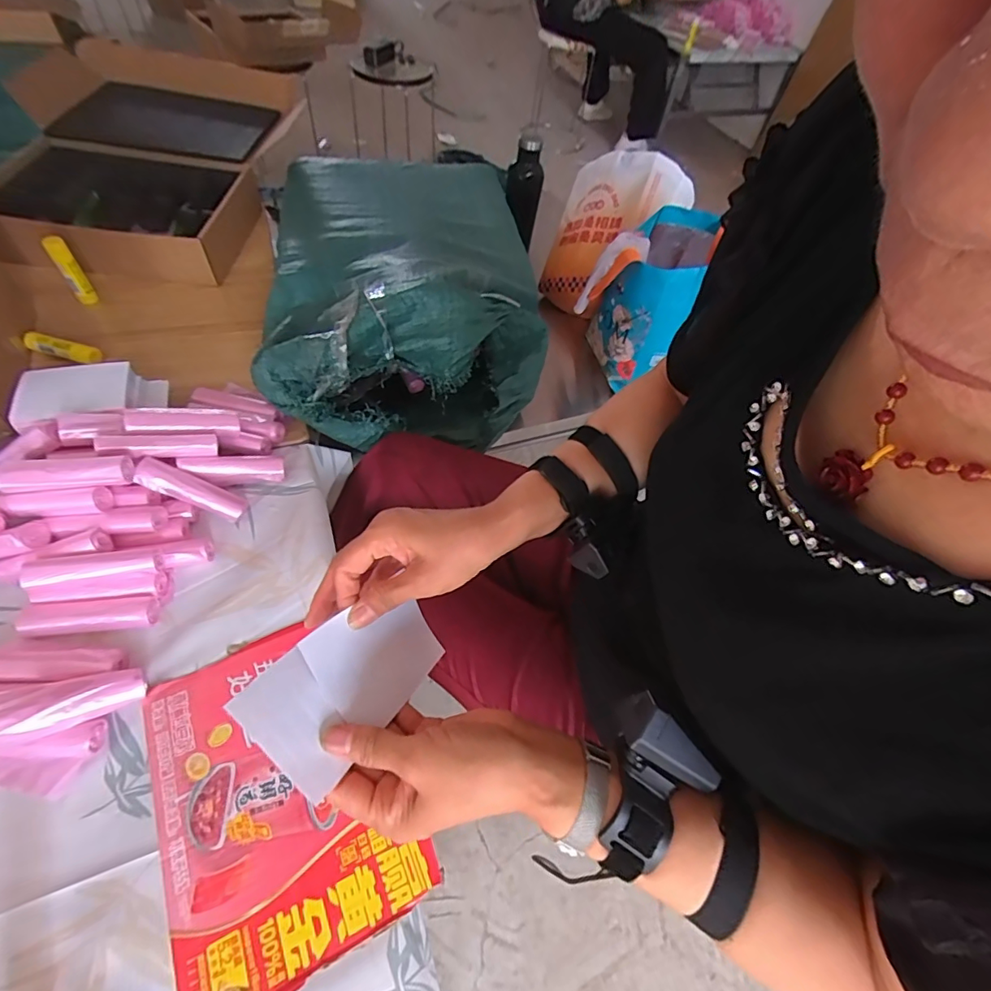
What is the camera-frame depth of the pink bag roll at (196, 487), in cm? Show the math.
Opposite edges: (135, 466), (245, 513)
Actual size across the view ≈ 14.0 cm
Size in pixels = sqrt((245 - 135)^2 + (513 - 466)^2) = 120 px
Focal length ≈ 490 px
Depth = focal length * actual size / size in pixels = 490 * 14.0 / 120 = 57.2 cm
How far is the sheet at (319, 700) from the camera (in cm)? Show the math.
Opposite edges: (268, 759), (419, 610)
Actual size across the view ≈ 14.8 cm
Size in pixels = sqrt((419 - 268)^2 + (759 - 610)^2) = 212 px
Depth = focal length * actual size / size in pixels = 490 * 14.8 / 212 = 34.2 cm
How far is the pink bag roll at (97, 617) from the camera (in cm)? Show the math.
Opposite edges: (14, 621), (160, 611)
Actual size across the view ≈ 15.0 cm
Size in pixels = sqrt((160 - 14)^2 + (621 - 611)^2) = 146 px
Depth = focal length * actual size / size in pixels = 490 * 15.0 / 146 = 50.3 cm
